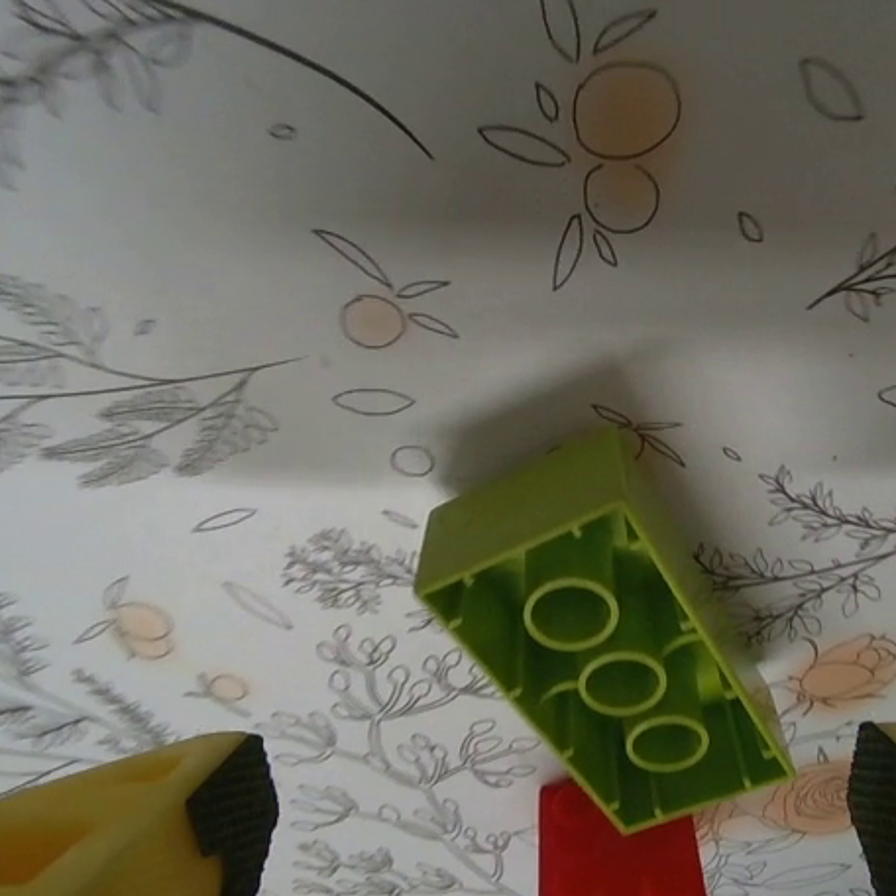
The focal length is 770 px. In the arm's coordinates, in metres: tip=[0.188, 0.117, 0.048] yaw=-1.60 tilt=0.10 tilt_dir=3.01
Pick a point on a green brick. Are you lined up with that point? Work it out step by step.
Green brick: pixel (606, 627)
Where the gripper would land: (560, 652)
Gap right in the image ≈ 0.006 m
Gap up in the image ≈ 0.005 m
Image right, in the arm's axes = (cos(yaw), sin(yaw)) = (cos(-1.60), sin(-1.60)) = (-0.029, -1.000)
Image up, in the arm's axes = (-sin(yaw), cos(yaw)) = (1.000, -0.029)
Move = gap right · image right + gap up · image up = 0.006 · (-0.029, -1.000) + 0.005 · (1.000, -0.029) = (0.005, -0.006) m
Target = tip + move = (0.188, 0.117) + (0.005, -0.006) = (0.193, 0.111) m
Distance to move = √(0.005² + (-0.006)²) = 0.008 m
Lined up (within 0.02 m)? 0.008 < 0.02, so yes
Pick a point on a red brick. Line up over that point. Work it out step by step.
Red brick: pixel (619, 887)
Where the gripper would land: (560, 652)
Gap right in the image ≈ 0.011 m
Gap up in the image ≈ -0.060 m
Image right, in the arm's axes = (cos(yaw), sin(yaw)) = (cos(-1.60), sin(-1.60)) = (-0.029, -1.000)
Image up, in the arm's axes = (-sin(yaw), cos(yaw)) = (1.000, -0.029)
Move = gap right · image right + gap up · image up = 0.011 · (-0.029, -1.000) + (-0.060) · (1.000, -0.029) = (-0.060, -0.009) m
Target = tip + move = (0.188, 0.117) + (-0.060, -0.009) = (0.128, 0.108) m
Distance to move = √((-0.060)² + (-0.009)²) = 0.061 m
Lined up already (within 0.02 m)? 0.061 ≥ 0.02, so no
